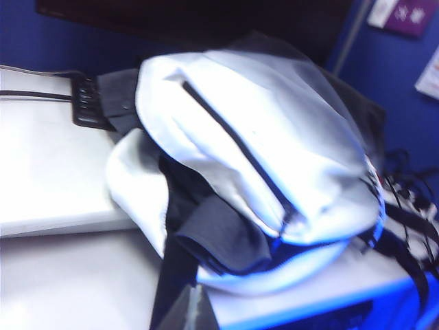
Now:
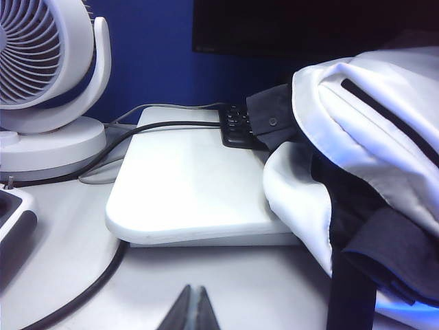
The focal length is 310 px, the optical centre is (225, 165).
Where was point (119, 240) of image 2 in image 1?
out of view
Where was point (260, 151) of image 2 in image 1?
[113, 132]
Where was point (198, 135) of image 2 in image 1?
[43, 110]
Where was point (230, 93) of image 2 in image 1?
[87, 62]
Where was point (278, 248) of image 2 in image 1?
[124, 232]
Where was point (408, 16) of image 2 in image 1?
[258, 18]
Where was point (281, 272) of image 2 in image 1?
[123, 255]
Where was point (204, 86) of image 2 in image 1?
[55, 51]
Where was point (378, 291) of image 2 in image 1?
[199, 266]
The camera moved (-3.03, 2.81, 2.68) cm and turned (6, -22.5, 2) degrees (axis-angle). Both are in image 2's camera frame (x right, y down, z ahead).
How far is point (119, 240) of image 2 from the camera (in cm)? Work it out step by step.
In image 1: out of view, so can't triangulate
Estimated depth ≈ 37.2 cm
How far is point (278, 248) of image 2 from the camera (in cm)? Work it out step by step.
In image 1: (124, 232)
Lens distortion: small
Corrected for the turn = (124, 232) rotated by (-6, 22.5, -2) degrees = (251, 265)
Shift in x = 251 - 278 = -27 px
Pixels from centre = 251 - 225 = 26 px
Depth = (focal length · move right - pixels from centre · move ahead) / shift = (310 · (-3.03) - 26 · 2.68) / (-27) = (-939.3 - 69.68) / (-27) = -1008.98 / (-27) = 37.4 cm
